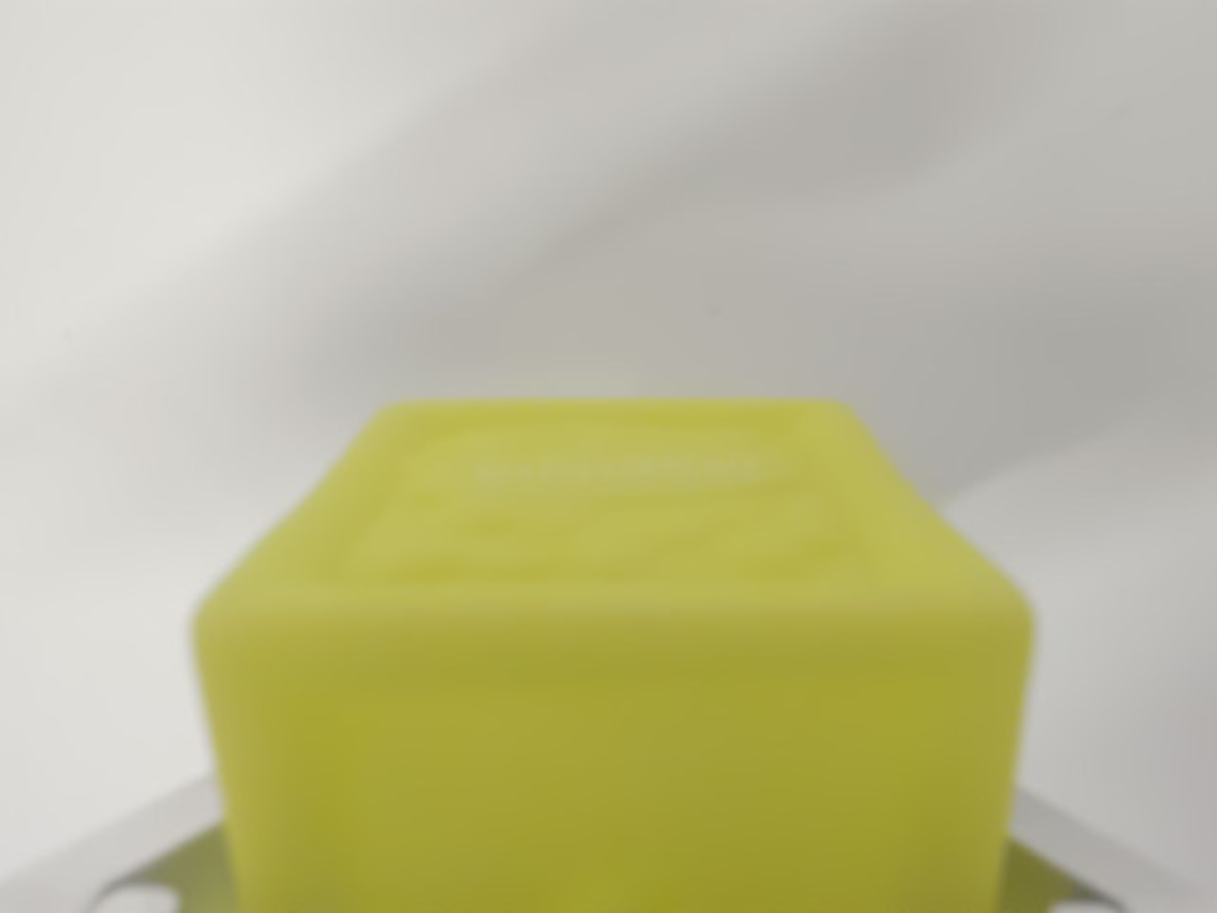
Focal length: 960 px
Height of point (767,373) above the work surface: 0.0 inches
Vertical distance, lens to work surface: 6.4 inches
